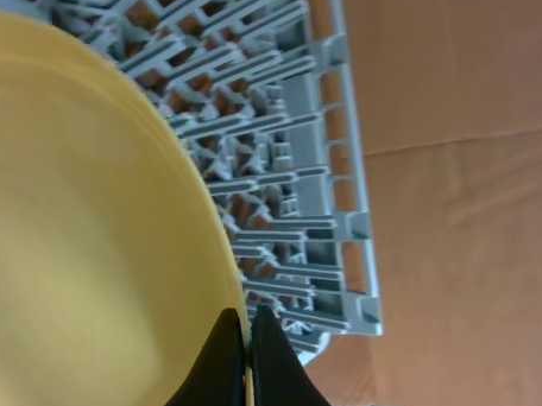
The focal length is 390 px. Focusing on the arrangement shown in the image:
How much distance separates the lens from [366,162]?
0.55 metres

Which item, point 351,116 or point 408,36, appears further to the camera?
point 408,36

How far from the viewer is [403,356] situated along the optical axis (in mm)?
577

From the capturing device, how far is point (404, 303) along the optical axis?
0.56m

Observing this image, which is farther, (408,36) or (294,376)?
(408,36)

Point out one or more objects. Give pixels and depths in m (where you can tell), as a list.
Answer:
- round yellow plate (18,213)
- grey dishwasher rack (266,129): 0.416 m

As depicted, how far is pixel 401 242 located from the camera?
0.54 metres

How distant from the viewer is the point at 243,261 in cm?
38.6

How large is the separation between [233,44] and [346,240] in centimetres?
24.0

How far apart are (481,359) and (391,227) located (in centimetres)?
19.8

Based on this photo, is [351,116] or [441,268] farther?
[441,268]

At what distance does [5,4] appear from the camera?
0.24 metres

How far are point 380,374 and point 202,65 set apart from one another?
518 millimetres

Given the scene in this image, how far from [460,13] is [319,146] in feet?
0.73

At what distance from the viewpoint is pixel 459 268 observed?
50.7 cm

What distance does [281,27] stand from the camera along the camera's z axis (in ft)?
1.41

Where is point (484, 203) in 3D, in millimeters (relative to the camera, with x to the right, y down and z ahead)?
(249, 1, 473)

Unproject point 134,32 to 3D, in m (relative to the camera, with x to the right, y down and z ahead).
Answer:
(-0.113, -0.142, 0.310)
